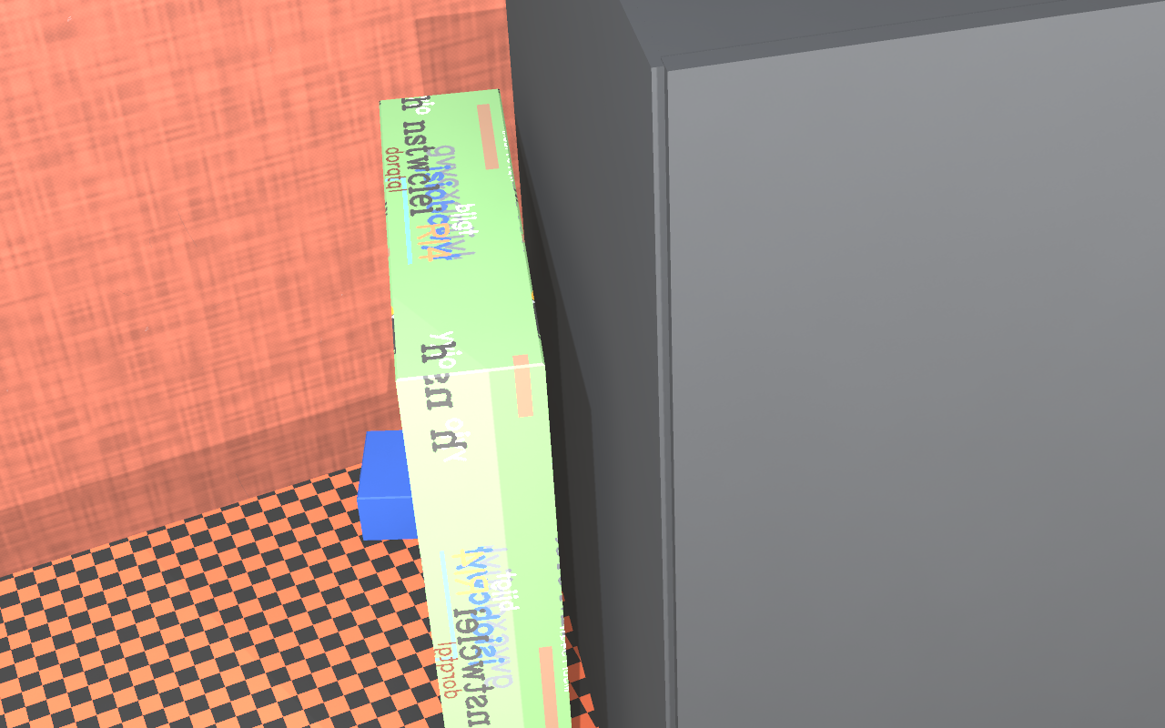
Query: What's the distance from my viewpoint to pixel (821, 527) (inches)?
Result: About 23.4 in.
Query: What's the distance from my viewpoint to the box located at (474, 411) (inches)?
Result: About 25.4 in.
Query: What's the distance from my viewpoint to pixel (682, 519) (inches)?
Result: About 22.8 in.
